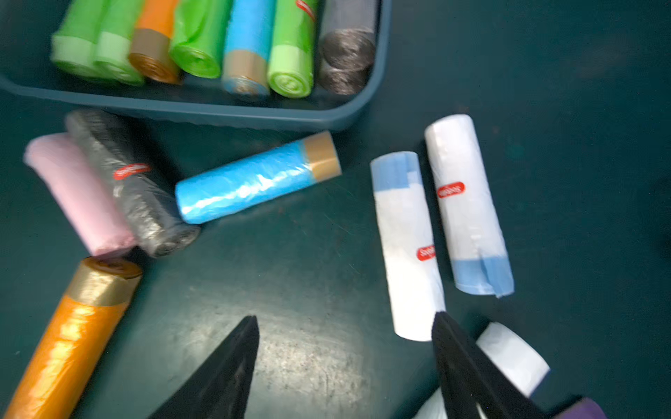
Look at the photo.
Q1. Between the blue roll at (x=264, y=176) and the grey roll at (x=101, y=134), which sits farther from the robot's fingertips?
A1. The grey roll.

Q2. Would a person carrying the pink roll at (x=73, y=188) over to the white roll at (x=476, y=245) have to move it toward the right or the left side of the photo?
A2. Right.

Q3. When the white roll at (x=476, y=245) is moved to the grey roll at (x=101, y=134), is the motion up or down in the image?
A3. Up.

